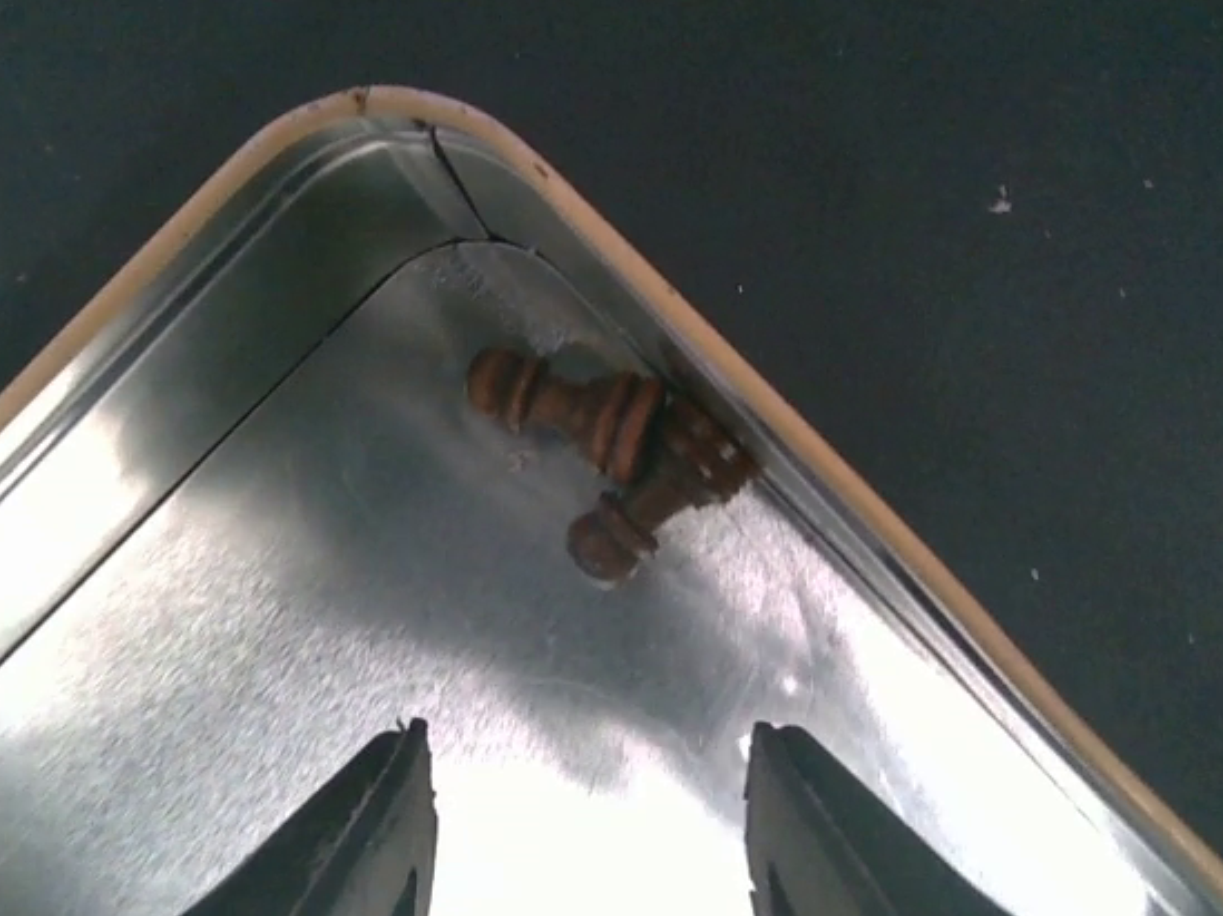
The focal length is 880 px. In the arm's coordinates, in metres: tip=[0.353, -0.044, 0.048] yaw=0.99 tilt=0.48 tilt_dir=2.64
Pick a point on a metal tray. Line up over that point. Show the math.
Metal tray: at (230, 542)
Where the gripper would land: (600, 697)
Error right in the picture: about -0.059 m
Error up in the picture: about 0.024 m
Picture right, in the arm's axes = (cos(yaw), sin(yaw)) = (cos(0.99), sin(0.99)) = (0.549, 0.836)
Picture up, in the arm's axes = (-sin(yaw), cos(yaw)) = (-0.836, 0.549)
Move = error right * picture right + error up * picture up = -0.059 * (0.549, 0.836) + 0.024 * (-0.836, 0.549) = (-0.052, -0.036) m
Target = tip + move = (0.353, -0.044) + (-0.052, -0.036) = (0.301, -0.080) m
Length of the move = sqrt((-0.052)^2 + (-0.036)^2) = 0.063 m
Lined up before moving (within 0.02 m)? 0.063 >= 0.02, so no
